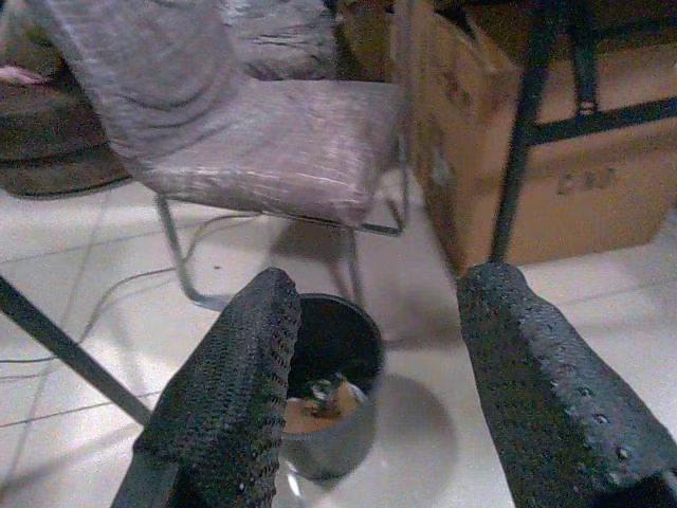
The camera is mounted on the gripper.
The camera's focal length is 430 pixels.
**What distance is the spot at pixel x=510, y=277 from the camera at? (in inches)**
3.6

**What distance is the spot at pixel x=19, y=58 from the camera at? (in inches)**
46.3

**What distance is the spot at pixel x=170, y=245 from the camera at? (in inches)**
35.8

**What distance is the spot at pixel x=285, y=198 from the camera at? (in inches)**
26.9

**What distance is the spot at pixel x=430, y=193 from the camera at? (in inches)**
44.5

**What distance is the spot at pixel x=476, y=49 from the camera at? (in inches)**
29.2

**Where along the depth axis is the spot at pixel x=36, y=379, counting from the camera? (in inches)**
37.5

